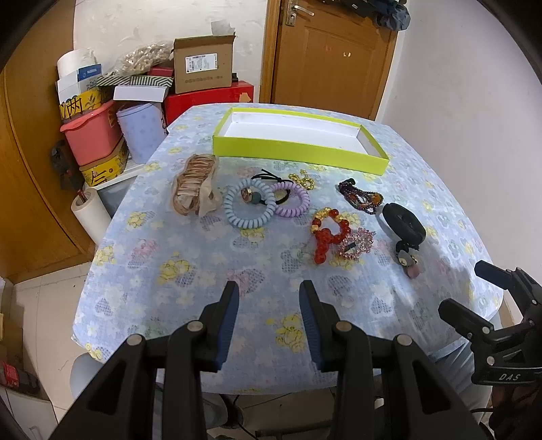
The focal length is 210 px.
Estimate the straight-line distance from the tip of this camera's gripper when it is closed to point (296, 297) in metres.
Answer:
0.047

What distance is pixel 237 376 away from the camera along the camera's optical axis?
0.120 metres

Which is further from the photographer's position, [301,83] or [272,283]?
[301,83]

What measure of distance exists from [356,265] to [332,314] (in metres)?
0.119

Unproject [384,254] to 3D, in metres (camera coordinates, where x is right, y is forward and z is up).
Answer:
(0.127, 0.201, -0.024)

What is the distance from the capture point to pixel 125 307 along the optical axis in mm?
141

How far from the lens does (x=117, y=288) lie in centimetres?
15.0

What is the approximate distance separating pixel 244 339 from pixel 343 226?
15.3 centimetres

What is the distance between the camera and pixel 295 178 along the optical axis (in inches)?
10.58

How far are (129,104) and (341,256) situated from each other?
0.896 meters

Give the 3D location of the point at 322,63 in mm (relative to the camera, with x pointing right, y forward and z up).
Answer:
(302, 842, 937)

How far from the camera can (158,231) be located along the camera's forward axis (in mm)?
198

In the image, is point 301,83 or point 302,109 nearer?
point 302,109

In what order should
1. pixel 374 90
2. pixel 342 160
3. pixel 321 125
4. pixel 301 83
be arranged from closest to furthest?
pixel 342 160 < pixel 321 125 < pixel 301 83 < pixel 374 90

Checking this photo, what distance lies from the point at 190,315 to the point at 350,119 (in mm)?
584

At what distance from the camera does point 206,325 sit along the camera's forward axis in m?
0.077

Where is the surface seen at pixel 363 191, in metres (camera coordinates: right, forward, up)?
(0.131, 0.262, 0.056)

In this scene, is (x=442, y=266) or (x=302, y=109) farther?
(x=302, y=109)

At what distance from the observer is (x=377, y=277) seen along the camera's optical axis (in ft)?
0.599

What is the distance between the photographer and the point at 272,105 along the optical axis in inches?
19.20

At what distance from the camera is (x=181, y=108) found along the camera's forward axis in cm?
70.8

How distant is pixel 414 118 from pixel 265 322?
5.086ft

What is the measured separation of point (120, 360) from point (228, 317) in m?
0.053

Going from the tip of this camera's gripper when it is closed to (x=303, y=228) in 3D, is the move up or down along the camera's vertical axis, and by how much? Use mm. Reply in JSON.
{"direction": "up", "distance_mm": 39}

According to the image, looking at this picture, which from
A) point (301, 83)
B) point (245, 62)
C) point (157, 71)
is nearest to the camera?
point (157, 71)

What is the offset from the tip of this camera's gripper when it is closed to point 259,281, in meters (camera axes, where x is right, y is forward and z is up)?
(-0.007, 0.043, -0.007)

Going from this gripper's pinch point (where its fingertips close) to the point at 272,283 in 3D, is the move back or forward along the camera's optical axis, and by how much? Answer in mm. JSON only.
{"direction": "forward", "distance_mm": 43}
